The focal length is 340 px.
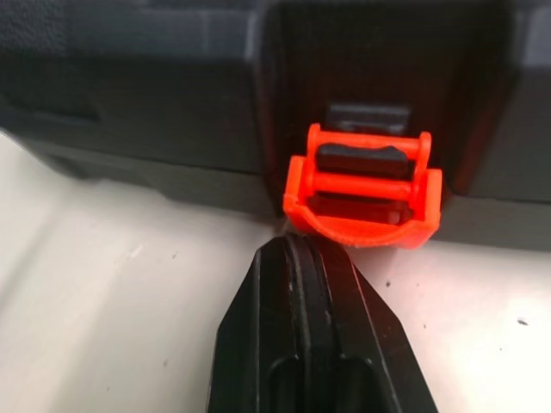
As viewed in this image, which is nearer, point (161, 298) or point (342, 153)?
point (342, 153)

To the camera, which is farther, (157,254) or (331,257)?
(157,254)

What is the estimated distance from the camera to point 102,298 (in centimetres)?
11.0

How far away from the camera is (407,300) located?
0.295 feet

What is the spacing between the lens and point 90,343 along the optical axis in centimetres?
10.4

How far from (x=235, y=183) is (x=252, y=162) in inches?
0.49

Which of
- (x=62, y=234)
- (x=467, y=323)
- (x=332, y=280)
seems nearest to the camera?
(x=332, y=280)

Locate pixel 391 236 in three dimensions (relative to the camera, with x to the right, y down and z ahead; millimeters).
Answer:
(22, 6, 65)

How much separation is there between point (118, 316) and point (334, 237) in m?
0.077

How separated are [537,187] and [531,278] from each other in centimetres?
3.9

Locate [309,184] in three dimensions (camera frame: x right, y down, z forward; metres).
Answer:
(0.007, -0.004, 0.072)

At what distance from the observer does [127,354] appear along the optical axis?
0.329 feet

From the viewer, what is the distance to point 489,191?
69 millimetres

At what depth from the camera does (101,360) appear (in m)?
0.101

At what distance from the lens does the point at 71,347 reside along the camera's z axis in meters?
0.104

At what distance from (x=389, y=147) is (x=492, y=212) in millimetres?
30

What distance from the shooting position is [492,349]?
0.276 ft

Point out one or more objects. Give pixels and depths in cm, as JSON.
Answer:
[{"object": "case", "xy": [362, 185], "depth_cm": 7.2}]
